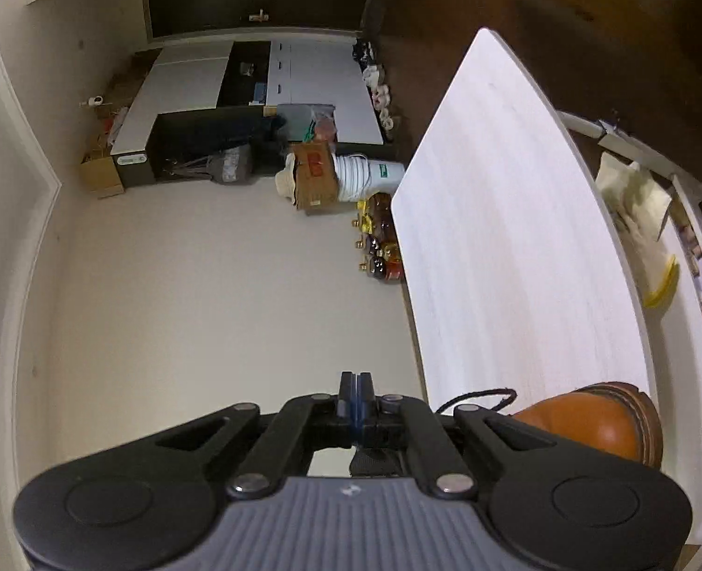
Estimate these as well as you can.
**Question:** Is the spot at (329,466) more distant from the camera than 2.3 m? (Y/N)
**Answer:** N

